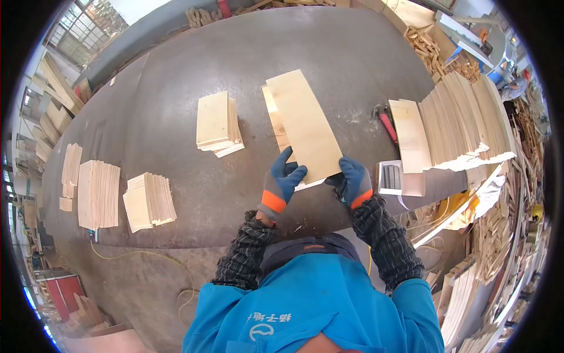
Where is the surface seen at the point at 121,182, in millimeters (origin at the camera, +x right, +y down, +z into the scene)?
(-946, 13, 744)

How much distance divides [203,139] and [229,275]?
41.6 centimetres

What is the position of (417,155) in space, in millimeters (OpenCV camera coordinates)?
(595, -113, 637)

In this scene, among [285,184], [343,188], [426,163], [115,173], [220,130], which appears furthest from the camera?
[115,173]

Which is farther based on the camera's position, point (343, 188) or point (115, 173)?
point (115, 173)

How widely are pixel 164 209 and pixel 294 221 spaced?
524 mm

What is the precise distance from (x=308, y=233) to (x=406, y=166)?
1.614 feet

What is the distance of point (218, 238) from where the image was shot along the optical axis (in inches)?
27.17

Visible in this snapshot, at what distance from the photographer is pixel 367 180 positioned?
39.5 cm

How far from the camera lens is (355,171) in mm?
395

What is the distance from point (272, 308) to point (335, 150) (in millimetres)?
377

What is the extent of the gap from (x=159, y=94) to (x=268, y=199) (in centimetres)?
99.1

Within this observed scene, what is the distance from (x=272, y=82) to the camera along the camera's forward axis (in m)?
0.500

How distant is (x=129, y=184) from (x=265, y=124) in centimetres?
61.9

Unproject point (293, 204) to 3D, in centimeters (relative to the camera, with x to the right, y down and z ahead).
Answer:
(3.8, 8.7, 66.7)

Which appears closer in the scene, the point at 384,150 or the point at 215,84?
the point at 384,150

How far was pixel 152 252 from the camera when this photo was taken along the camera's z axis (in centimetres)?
145.8

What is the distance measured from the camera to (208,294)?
310 millimetres

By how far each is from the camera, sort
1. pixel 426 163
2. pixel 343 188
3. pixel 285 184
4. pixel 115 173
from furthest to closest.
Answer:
pixel 115 173, pixel 426 163, pixel 343 188, pixel 285 184

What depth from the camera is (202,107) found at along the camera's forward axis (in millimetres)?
558

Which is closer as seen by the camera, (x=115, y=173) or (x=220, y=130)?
(x=220, y=130)

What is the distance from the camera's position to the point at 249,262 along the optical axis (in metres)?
0.383

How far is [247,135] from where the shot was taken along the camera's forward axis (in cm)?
72.1
